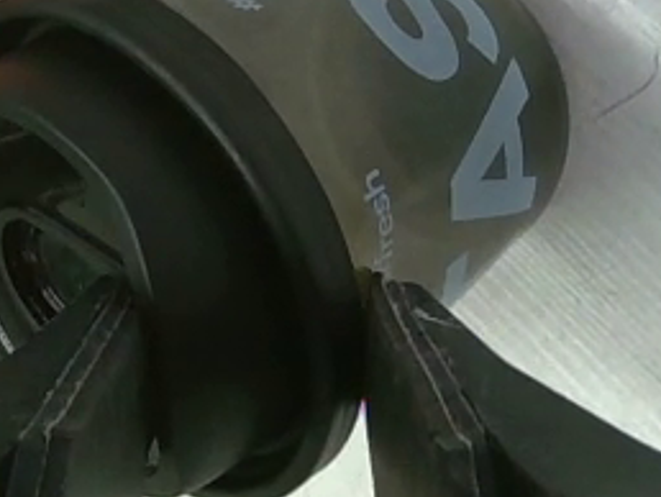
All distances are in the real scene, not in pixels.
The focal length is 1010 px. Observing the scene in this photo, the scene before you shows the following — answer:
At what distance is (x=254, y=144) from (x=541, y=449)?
58 millimetres

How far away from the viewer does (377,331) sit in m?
0.133

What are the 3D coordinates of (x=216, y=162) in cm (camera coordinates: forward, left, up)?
(13.1, 1.5, 1.1)

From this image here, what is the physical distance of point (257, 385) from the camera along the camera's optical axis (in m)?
0.138

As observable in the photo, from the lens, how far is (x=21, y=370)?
0.102m

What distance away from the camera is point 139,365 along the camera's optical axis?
131 mm

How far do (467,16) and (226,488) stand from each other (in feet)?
0.304

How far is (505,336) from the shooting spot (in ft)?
0.799

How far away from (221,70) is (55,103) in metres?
0.023

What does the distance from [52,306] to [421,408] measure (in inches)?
3.41

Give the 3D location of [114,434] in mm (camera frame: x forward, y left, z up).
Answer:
(110, 23, -20)

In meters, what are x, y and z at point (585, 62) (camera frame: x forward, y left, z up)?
(0.201, -0.050, 0.037)

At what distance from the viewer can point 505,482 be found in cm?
7.7

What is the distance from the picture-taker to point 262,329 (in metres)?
0.135

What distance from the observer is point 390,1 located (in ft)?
0.557

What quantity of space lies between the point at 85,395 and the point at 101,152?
40 mm

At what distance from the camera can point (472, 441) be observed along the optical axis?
8.7cm

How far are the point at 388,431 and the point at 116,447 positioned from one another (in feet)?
0.112
